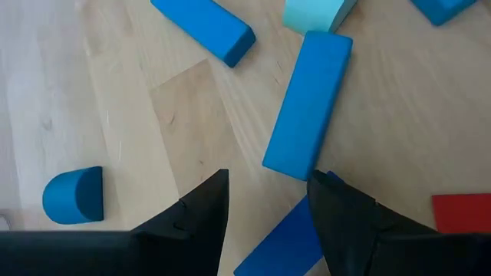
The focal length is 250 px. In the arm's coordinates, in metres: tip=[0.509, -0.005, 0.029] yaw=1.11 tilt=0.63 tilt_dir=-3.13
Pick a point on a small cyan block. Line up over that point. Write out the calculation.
Small cyan block: at (309, 14)
Going straight down, the gripper lands at: (282, 185)
Offset right in the image ~ 0.020 m
Offset up in the image ~ 0.087 m
Image right, in the arm's axes = (cos(yaw), sin(yaw)) = (cos(1.11), sin(1.11)) = (0.445, 0.896)
Image up, in the arm's axes = (-sin(yaw), cos(yaw)) = (-0.896, 0.445)
Move = offset right * image right + offset up * image up = 0.020 * (0.445, 0.896) + 0.087 * (-0.896, 0.445) = (-0.069, 0.057) m
Target = tip + move = (0.509, -0.005) + (-0.069, 0.057) = (0.440, 0.052) m
Distance to move = sqrt((-0.069)**2 + 0.057**2) = 0.089 m
Lined up before the move (within 0.02 m)? 0.089 >= 0.02, so no
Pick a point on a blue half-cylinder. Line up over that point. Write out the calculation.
Blue half-cylinder: at (72, 195)
Going straight down, the gripper lands at: (282, 185)
Offset right in the image ~ -0.131 m
Offset up in the image ~ -0.005 m
Image right, in the arm's axes = (cos(yaw), sin(yaw)) = (cos(1.11), sin(1.11)) = (0.445, 0.896)
Image up, in the arm's axes = (-sin(yaw), cos(yaw)) = (-0.896, 0.445)
Move = offset right * image right + offset up * image up = -0.131 * (0.445, 0.896) + (-0.005) * (-0.896, 0.445) = (-0.054, -0.120) m
Target = tip + move = (0.509, -0.005) + (-0.054, -0.120) = (0.455, -0.125) m
Distance to move = sqrt((-0.054)**2 + (-0.120)**2) = 0.132 m
Lined up before the move (within 0.02 m)? 0.132 >= 0.02, so no
